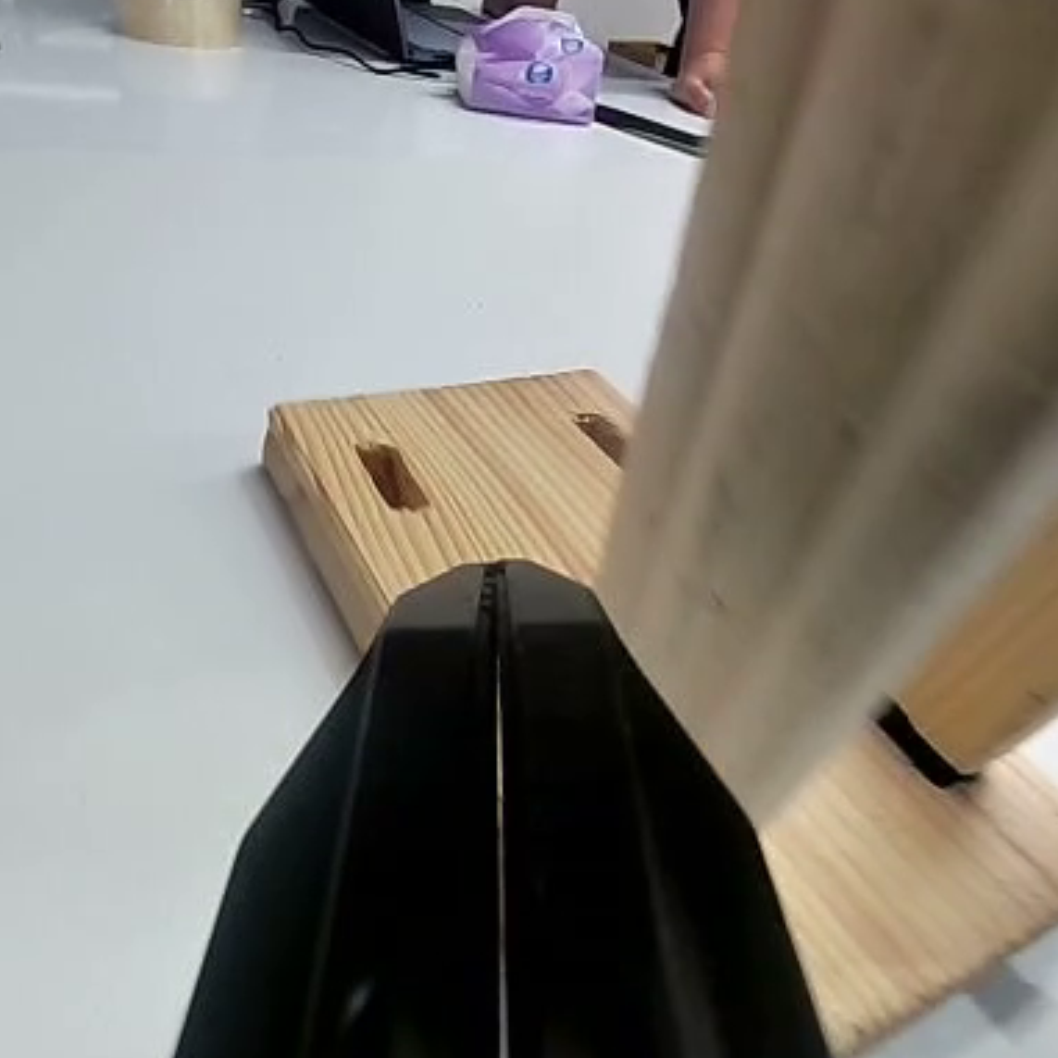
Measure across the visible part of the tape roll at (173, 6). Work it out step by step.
True size: about 11.0 cm
Edges: (116, 5), (241, 12)
Size in the image = sqrt((241 - 116)^2 + (12 - 5)^2) = 125 px
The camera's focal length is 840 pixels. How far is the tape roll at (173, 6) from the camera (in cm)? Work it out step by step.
Distance from the camera = focal length * true size / size in the image = 840 * 11.0 / 125 = 73.9 cm
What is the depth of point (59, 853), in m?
0.171
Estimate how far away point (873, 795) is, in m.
0.195
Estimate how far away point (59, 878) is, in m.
0.167
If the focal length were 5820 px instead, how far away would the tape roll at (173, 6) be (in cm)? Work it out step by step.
Distance from the camera = focal length * true size / size in the image = 5820 * 11.0 / 125 = 512.2 cm
